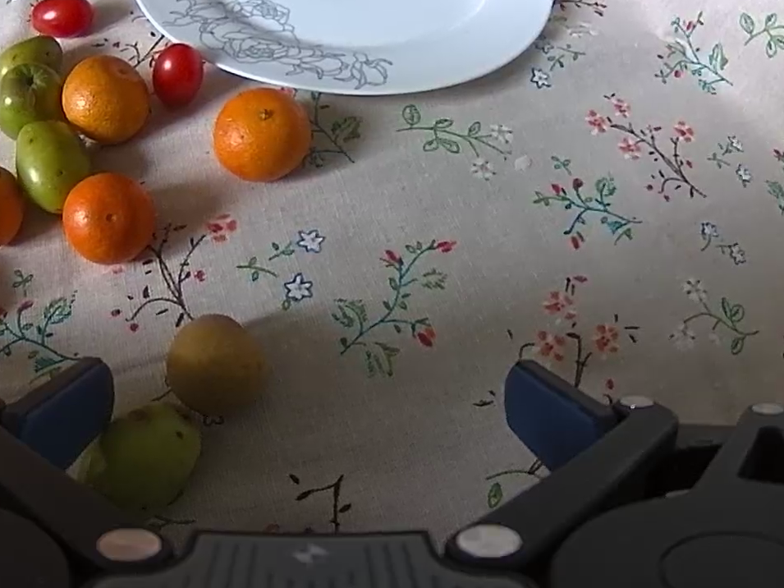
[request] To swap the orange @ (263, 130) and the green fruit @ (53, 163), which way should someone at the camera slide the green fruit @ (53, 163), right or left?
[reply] right
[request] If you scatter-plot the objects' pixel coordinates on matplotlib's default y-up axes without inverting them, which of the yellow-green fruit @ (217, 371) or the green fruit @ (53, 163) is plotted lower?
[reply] the green fruit
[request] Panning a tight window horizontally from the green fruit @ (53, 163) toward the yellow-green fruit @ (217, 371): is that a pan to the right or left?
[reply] right
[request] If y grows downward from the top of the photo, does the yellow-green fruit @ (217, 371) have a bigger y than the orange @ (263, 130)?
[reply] yes
